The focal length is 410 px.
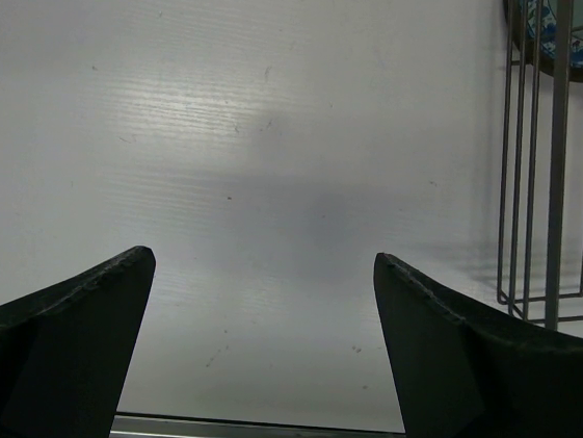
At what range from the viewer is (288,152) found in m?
0.327

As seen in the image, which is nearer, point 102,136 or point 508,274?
point 102,136

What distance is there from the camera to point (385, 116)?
12.82 inches

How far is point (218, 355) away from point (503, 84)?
327 millimetres

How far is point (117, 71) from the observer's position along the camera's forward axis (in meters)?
0.305

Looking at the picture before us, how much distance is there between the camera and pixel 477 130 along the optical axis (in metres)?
0.333

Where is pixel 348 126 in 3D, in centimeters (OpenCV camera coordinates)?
(4.5, -7.4, 32.6)

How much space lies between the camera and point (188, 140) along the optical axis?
320 mm

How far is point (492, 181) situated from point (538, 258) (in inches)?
3.25

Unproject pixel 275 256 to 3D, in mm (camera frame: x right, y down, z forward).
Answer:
(-13, 31, 345)

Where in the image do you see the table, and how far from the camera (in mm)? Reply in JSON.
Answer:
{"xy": [257, 117], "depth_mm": 320}

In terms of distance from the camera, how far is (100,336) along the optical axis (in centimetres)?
10.7

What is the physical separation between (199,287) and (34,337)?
0.892 ft

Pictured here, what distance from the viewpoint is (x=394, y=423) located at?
0.389 metres

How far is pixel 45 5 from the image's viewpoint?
11.49 inches

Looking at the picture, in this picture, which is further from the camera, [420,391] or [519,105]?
[519,105]

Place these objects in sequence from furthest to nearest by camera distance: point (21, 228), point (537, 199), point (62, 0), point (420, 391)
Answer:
point (537, 199), point (21, 228), point (62, 0), point (420, 391)

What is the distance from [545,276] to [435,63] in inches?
8.17
